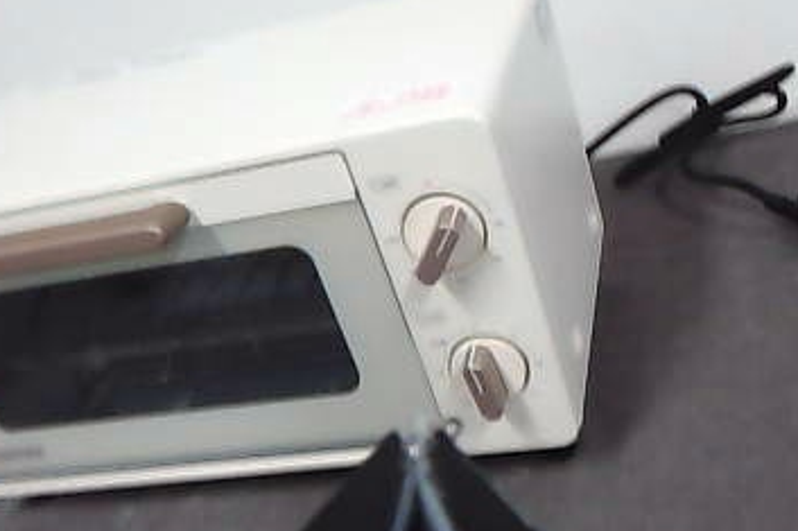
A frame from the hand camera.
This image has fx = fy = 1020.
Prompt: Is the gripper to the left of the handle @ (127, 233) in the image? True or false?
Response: false

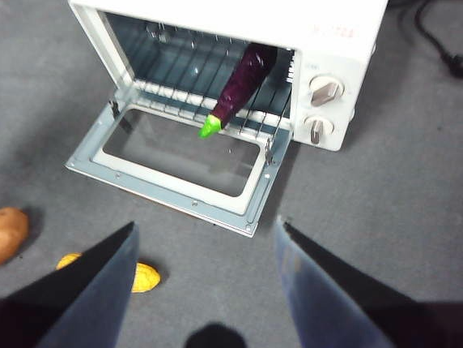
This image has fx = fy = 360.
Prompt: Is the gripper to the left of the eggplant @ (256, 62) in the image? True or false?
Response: true

